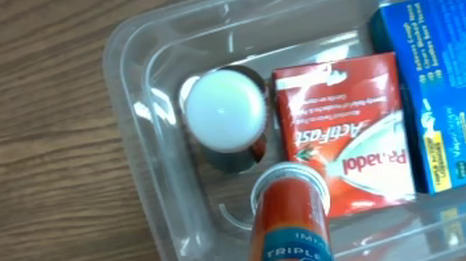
**How wide do my fingers need to spread to hold the white cap @ x=225, y=103? Report lengths in cm. Digits only.**
2.8

**In this image, is the red box @ x=338, y=103 narrower than 2.9 cm?**
No.

**depth of the red box @ x=338, y=103
Report lengths in cm. Digits only.**
24.0

